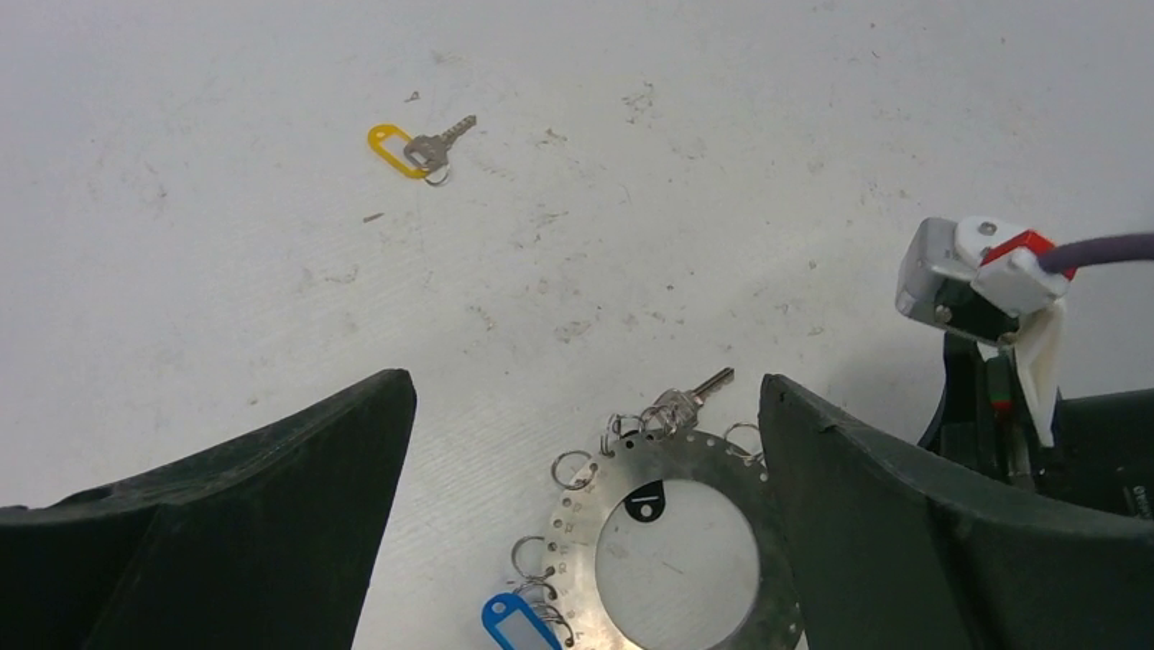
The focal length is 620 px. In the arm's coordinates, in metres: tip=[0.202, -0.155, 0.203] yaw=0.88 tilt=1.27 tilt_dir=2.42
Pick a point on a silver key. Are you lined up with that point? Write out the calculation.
Silver key: pixel (424, 150)
Spot straight below the gripper: (557, 480)
Gap right in the picture ≈ -0.093 m
Gap up in the picture ≈ 0.202 m
Picture right, in the arm's axes = (cos(yaw), sin(yaw)) = (cos(0.88), sin(0.88)) = (0.637, 0.771)
Picture up, in the arm's axes = (-sin(yaw), cos(yaw)) = (-0.771, 0.637)
Move = gap right × picture right + gap up × picture up = -0.093 × (0.637, 0.771) + 0.202 × (-0.771, 0.637) = (-0.215, 0.057) m
Target = tip + move = (0.202, -0.155) + (-0.215, 0.057) = (-0.013, -0.098) m
Distance to move = √((-0.215)² + 0.057²) = 0.222 m
Lined up (within 0.02 m)? 0.222 ≥ 0.02, so no
